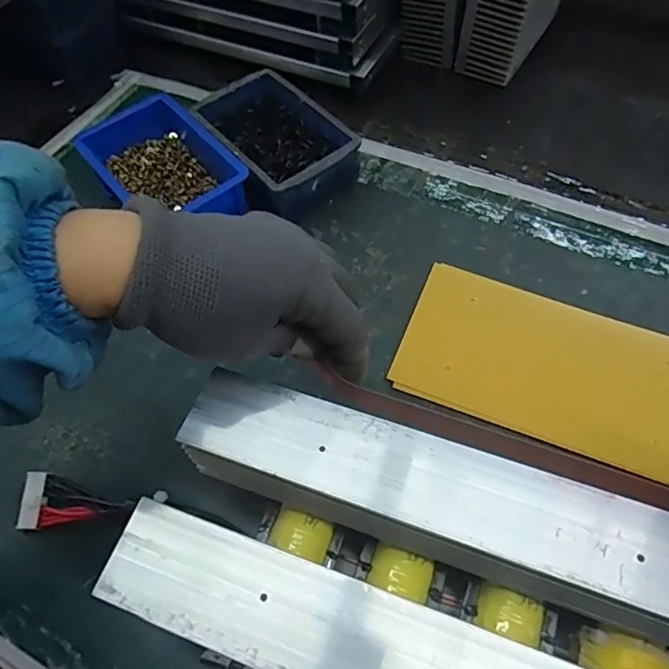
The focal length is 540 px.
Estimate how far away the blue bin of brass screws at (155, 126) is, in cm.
48.4
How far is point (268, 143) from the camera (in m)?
0.467
